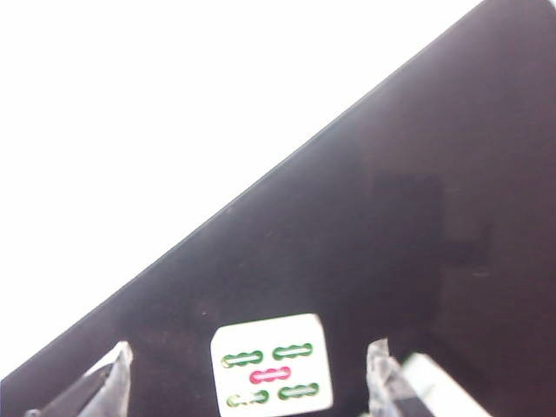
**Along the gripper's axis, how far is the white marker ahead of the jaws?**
White marker not visible.

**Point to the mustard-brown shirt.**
Not in view.

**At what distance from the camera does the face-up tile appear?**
6.3 inches.

